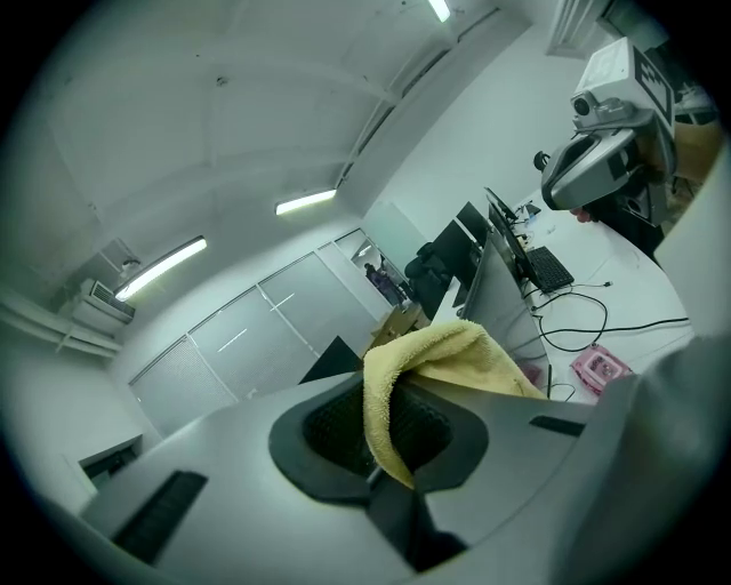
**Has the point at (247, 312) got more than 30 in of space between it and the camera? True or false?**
true

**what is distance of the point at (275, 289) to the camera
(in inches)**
The camera is 96.2 in from the point at (275, 289).

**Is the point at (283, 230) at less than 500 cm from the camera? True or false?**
true

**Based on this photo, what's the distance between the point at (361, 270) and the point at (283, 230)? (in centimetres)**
Just about 168.0 cm.

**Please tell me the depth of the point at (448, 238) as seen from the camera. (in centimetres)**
It's 102.8 cm away.

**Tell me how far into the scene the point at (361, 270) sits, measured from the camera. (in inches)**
Somewhere near 137.0 in.

